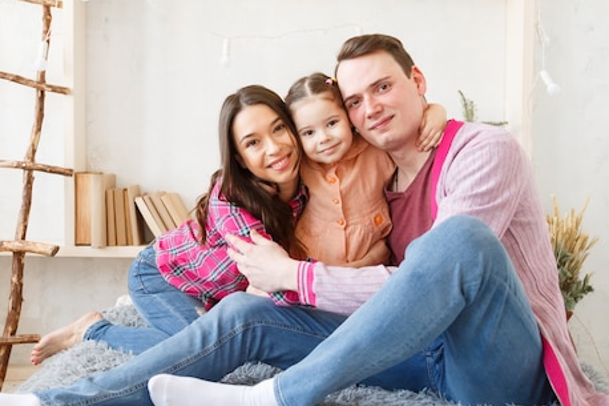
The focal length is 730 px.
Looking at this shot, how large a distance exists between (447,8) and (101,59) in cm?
146

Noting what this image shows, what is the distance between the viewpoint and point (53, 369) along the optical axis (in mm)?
1781

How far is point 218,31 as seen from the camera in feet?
9.90

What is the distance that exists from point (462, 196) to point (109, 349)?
3.44 ft

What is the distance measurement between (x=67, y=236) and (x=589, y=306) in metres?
2.21

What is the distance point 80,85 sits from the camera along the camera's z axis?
9.57ft

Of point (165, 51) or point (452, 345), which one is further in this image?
point (165, 51)

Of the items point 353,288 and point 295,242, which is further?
point 295,242

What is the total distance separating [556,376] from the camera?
4.61 ft

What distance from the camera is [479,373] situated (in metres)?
1.44

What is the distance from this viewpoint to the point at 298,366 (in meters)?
1.38

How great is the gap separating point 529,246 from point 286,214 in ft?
1.99

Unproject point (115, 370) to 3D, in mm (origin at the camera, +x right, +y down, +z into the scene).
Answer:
(-380, 337, 1446)

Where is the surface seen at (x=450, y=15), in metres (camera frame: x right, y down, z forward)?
(0.60, -0.78, 3.06)

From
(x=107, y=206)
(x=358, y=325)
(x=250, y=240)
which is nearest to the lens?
(x=358, y=325)

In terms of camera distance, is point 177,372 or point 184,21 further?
point 184,21

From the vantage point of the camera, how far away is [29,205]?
9.10ft

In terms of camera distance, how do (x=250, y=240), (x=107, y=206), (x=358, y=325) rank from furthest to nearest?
(x=107, y=206) > (x=250, y=240) > (x=358, y=325)

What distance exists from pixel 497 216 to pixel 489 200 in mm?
37

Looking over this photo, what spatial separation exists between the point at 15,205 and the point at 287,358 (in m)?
1.85

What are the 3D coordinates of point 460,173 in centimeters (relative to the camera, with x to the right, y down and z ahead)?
(33, -6, 158)

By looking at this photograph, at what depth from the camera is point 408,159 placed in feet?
5.87

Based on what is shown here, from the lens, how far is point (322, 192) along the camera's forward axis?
1848 mm
